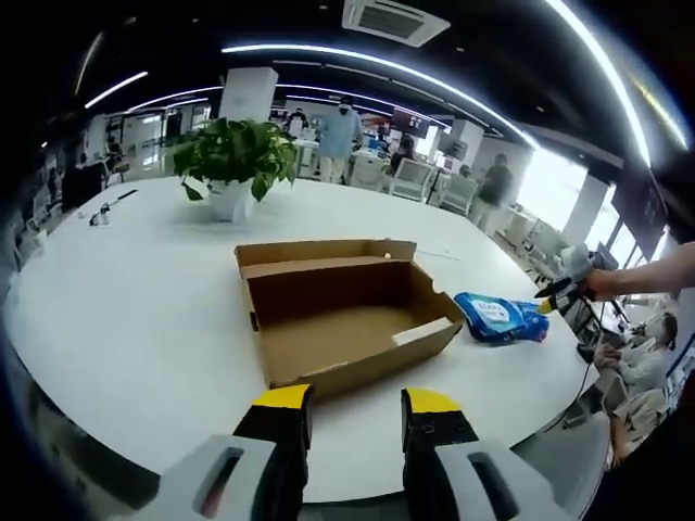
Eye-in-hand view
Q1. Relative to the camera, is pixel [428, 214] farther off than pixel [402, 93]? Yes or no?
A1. No.

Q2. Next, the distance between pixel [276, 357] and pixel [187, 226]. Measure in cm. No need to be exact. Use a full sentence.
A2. The actual distance between pixel [276, 357] and pixel [187, 226] is close to 49 cm.

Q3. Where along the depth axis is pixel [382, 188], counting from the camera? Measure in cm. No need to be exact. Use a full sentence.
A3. The distance between the lens and pixel [382, 188] is 283 cm.

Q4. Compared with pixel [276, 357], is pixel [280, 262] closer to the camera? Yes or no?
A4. No.

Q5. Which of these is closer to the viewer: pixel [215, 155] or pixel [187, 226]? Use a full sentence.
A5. In this photo, of pixel [215, 155] and pixel [187, 226], the one closer to the camera is pixel [215, 155].

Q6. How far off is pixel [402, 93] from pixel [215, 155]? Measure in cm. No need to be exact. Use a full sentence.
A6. The segment joining pixel [215, 155] and pixel [402, 93] has a length of 582 cm.

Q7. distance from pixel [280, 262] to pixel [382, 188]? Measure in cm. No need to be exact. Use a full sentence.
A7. In the real scene, pixel [280, 262] and pixel [382, 188] are separated by 272 cm, point to point.

